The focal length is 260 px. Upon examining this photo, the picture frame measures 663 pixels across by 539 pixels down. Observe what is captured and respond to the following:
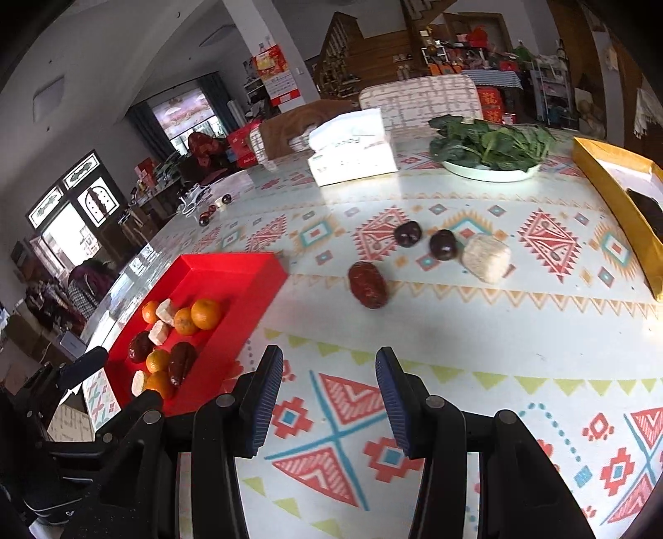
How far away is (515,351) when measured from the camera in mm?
134

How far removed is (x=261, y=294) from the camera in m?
0.248

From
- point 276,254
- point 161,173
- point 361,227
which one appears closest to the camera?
point 361,227

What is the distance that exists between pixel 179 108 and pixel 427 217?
265.36 inches

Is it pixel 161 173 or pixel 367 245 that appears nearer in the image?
pixel 367 245

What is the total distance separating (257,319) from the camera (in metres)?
0.247

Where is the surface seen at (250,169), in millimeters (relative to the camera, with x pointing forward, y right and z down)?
(807, -273, -413)

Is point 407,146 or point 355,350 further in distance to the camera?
point 407,146

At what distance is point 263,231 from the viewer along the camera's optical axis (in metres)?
0.389

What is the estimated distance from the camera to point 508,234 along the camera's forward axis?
0.201 metres

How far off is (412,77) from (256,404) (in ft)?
11.728

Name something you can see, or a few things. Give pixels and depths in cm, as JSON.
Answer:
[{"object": "date", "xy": [368, 284], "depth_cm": 19.5}, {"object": "table", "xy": [497, 332], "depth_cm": 14.9}]

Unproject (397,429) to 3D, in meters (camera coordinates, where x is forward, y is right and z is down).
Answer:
(0.073, 0.024, 0.048)

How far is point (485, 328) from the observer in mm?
155

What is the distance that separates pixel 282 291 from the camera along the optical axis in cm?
26.8

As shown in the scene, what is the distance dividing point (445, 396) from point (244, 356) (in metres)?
0.175

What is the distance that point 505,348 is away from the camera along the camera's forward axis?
0.455ft

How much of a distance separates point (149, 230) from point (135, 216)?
1.230 feet
